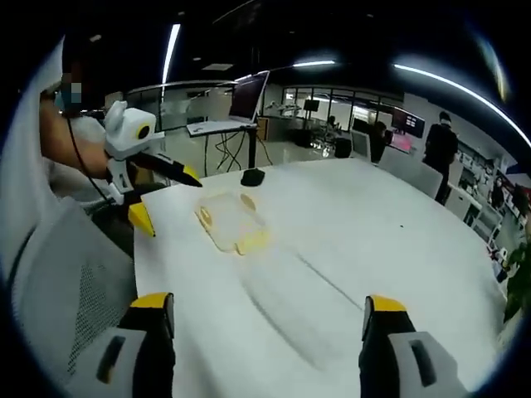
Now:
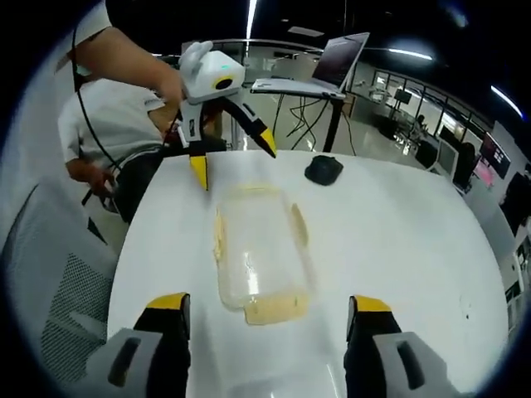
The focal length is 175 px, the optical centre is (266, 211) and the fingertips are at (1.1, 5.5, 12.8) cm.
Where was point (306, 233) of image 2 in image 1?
[253, 205]
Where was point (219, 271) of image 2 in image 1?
[211, 236]
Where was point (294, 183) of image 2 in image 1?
[236, 188]
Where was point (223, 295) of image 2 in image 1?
[219, 246]
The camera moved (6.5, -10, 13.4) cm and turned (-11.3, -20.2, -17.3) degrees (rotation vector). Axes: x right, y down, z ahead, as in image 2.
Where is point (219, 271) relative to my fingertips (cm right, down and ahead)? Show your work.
Same point in image 1: (211, 236)
Lens distortion: small
Without the rotation = (211, 236) rotated by (11.3, 20.2, 17.3) degrees = (274, 194)
Disparity in y = 194 − 271 = -77 px
Pixels from centre = 194 − 211 = -17 px
Depth = (focal length × move down − pixels from centre × move ahead) ÷ disparity = (175 × (-10) − (-17) × 13.4) ÷ (-77) = (-1750 − (-227.8)) ÷ (-77) = -1522.2 ÷ (-77) = 19.8 cm
Right of the camera ≈ -5.6 cm
Down from the camera ≈ 7.2 cm
Offset = (right, down, depth) − fingertips = (-5.6, 7.2, 19.8) − (1.1, 5.5, 12.8) = (-6.7, 1.7, 7.0) cm
If I closed now, would that point be between the fingertips? no
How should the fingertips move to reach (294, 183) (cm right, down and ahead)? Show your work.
Same point in image 1: (236, 188)
Lens distortion: small
Without the rotation = (236, 188) rotated by (11.3, 20.2, 17.3) degrees = (312, 152)
Disparity in y = 152 − 183 = -31 px
Pixels from centre = 152 − 211 = -59 px
Depth = (focal length × move down − pixels from centre × move ahead) ÷ disparity = (175 × (-10) − (-59) × 13.4) ÷ (-31) = (-1750 − (-790.6)) ÷ (-31) = -959.4 ÷ (-31) = 30.9 cm
Right of the camera ≈ 5.2 cm
Down from the camera ≈ -5.0 cm
Offset = (right, down, depth) − fingertips = (5.2, -5.0, 30.9) − (1.1, 5.5, 12.8) = (4.1, -10.5, 18.1) cm
If I closed now, would that point be between the fingertips? no
